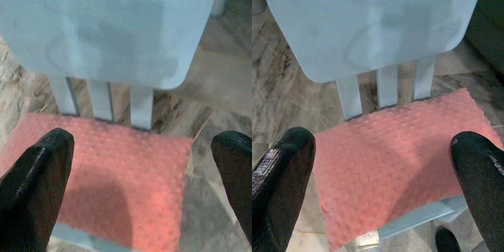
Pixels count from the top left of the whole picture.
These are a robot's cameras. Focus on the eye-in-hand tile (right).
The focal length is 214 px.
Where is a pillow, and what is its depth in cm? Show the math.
Pixel: (402, 157)
Endpoints: (318, 195), (487, 119)
Size in the image = √((487 − 318)² + (195 − 119)²) = 185 px
Actual size ≈ 39.7 cm
Depth = focal length × actual size / size in the image = 214 × 39.7 / 185 = 45.9 cm
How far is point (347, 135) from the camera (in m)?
0.462
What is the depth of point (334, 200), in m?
0.409
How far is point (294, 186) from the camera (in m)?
0.077
